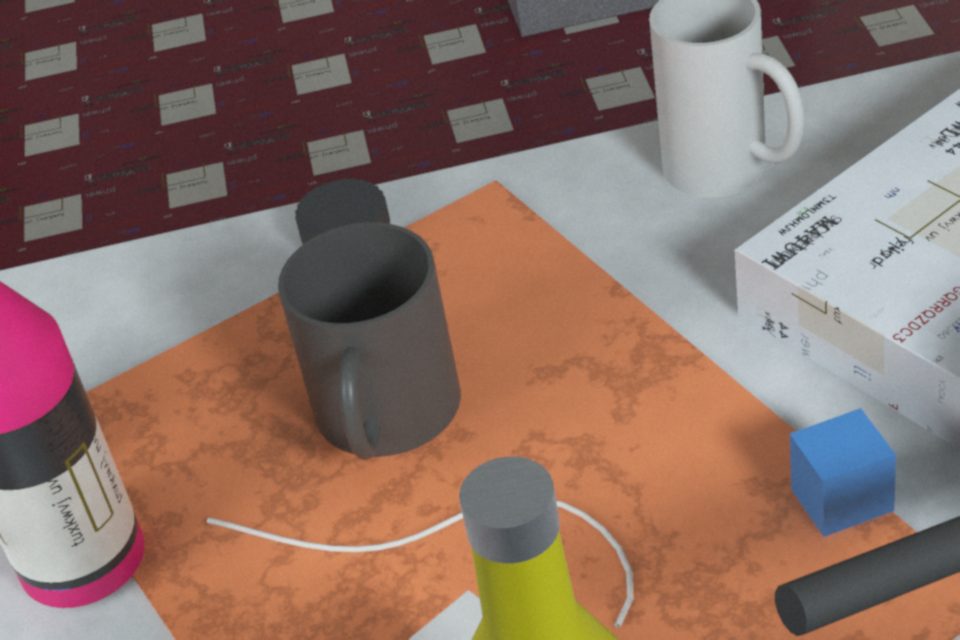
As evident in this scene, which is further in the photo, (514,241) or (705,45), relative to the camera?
(514,241)

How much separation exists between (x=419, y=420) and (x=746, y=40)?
0.990ft

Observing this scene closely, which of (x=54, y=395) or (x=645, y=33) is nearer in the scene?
(x=54, y=395)

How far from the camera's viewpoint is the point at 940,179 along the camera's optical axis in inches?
40.52

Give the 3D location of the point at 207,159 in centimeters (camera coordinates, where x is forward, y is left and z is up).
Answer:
(253.7, 38.8, 22.9)

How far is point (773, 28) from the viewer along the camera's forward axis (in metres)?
2.58

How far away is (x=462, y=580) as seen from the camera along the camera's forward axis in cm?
92.3

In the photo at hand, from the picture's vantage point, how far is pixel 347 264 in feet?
3.31

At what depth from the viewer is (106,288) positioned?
3.755ft

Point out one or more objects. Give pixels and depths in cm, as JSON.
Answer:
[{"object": "mug", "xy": [716, 95], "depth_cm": 107.5}]

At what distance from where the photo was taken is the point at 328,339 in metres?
0.94

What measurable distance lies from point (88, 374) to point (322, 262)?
0.19m

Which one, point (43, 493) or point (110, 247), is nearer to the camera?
point (43, 493)

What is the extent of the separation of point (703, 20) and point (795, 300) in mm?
218

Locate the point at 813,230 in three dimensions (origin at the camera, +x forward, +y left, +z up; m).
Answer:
(1.012, -0.189, 0.051)

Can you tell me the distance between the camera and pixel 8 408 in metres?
0.85

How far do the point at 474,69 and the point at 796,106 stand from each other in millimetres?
1579

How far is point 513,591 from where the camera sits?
0.57m
